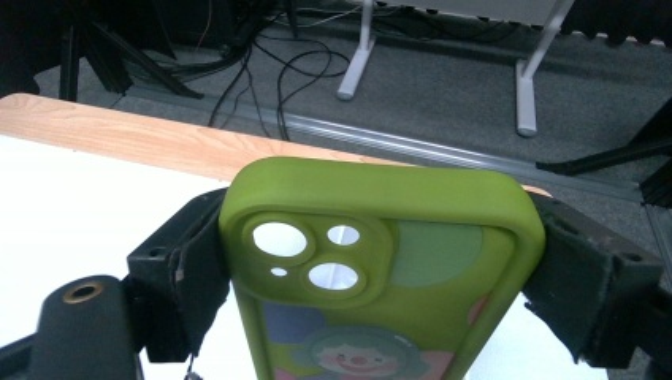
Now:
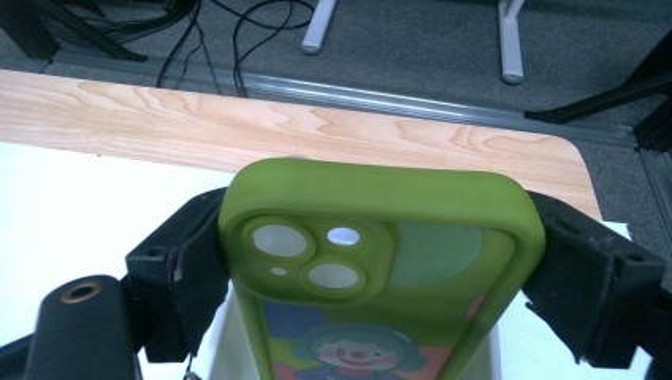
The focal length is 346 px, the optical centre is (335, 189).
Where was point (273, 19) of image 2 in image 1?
[313, 68]
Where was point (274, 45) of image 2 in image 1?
[313, 90]
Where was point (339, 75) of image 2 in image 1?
[369, 120]
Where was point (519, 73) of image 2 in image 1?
[532, 127]
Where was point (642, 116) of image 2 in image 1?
[648, 174]
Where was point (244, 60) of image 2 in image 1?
[286, 102]
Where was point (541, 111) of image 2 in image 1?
[552, 163]
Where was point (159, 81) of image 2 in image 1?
[212, 116]
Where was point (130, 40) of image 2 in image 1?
[190, 80]
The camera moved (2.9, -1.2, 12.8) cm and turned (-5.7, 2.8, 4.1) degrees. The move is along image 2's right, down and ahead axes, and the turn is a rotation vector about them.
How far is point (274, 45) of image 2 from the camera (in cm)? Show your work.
In image 1: (313, 90)
Lens distortion: small
Without the rotation = (313, 90) rotated by (5.7, -2.8, -4.1) degrees = (286, 54)
Parallax in x = 286 - 274 = 12 px
Pixels from centre = 286 - 335 = -49 px
Depth = (focal length * move right - pixels from centre * move ahead) / parallax = (346 * 2.9 - (-49) * 12.8) / 12 = (1003.4 - (-627.2)) / 12 = 1630.6 / 12 = 135.9 cm
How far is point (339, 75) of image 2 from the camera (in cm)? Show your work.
In image 1: (369, 120)
Lens distortion: small
Without the rotation = (369, 120) rotated by (5.7, -2.8, -4.1) degrees = (346, 82)
Parallax in x = 346 - 339 = 7 px, too small to triangulate
Depth by eye: about 126.8 cm
